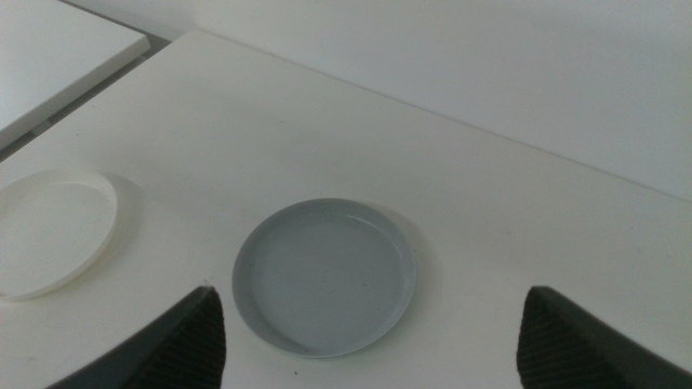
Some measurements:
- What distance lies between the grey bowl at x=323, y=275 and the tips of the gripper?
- 0.402 meters
